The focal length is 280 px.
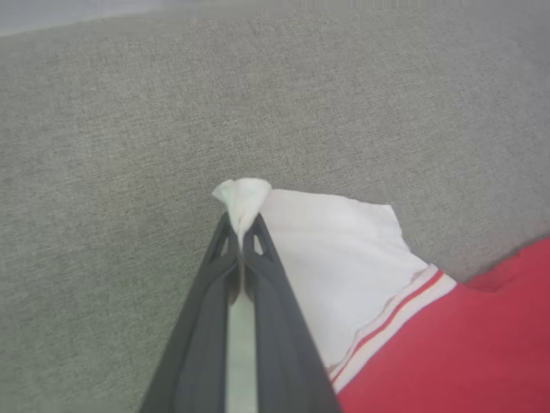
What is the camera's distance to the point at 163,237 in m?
0.147

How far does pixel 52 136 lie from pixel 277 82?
0.138 meters

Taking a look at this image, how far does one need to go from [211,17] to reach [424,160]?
17.7 cm

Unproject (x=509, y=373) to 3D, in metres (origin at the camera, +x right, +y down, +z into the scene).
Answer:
(0.152, 0.108, 0.188)

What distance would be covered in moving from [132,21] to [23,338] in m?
0.194

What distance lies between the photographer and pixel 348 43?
0.683 feet

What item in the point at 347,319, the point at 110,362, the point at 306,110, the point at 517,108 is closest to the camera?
the point at 110,362

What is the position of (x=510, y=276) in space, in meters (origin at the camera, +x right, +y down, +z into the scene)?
(0.163, 0.048, 0.203)

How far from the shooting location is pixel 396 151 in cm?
19.5

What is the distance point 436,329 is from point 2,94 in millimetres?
290

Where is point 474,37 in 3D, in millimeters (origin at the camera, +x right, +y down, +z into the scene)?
(175, -148, 246)

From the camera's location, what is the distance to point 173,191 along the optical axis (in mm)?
153

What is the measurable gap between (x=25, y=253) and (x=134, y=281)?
0.056 metres

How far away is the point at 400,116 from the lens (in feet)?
0.664

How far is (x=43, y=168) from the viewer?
139mm

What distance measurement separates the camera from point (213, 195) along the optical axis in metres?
0.156

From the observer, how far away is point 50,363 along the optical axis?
4.93 inches

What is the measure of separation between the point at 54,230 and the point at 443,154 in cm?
24.8

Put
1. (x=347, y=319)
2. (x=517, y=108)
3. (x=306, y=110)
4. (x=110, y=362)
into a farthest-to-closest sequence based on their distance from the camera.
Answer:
(x=517, y=108), (x=306, y=110), (x=347, y=319), (x=110, y=362)

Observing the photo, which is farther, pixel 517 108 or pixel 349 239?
pixel 517 108

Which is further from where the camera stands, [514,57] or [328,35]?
[514,57]

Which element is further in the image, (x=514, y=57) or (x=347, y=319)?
(x=514, y=57)

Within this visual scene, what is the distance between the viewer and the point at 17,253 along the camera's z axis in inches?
5.07
